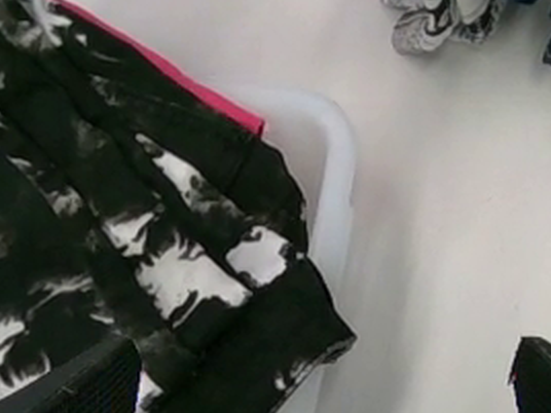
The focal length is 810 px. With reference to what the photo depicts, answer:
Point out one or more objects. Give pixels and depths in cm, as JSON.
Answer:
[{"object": "tub", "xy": [329, 175], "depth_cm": 37.1}]

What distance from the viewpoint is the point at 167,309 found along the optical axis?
1.072ft

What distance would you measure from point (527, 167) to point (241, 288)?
23.3 centimetres

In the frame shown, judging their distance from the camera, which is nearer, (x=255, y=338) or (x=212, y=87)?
(x=255, y=338)

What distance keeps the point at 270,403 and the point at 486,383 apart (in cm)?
16.2

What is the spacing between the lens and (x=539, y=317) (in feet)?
1.384

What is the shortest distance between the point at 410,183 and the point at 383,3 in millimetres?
139

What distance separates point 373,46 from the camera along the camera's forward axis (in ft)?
1.750

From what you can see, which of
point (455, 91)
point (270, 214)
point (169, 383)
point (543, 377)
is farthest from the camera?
point (455, 91)

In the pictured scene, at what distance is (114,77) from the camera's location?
40.0cm

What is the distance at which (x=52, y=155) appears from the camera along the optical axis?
39.4 cm

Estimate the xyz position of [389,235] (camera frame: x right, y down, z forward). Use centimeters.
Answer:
(6.7, 1.7, 46.7)

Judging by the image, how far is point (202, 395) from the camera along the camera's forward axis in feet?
1.004

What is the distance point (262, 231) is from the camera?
13.44 inches

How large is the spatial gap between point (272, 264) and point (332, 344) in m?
0.043

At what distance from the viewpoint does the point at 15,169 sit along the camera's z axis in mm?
395

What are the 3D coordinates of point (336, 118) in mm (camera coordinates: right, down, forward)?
(29, -41, 383)

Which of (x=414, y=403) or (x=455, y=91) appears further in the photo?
(x=455, y=91)
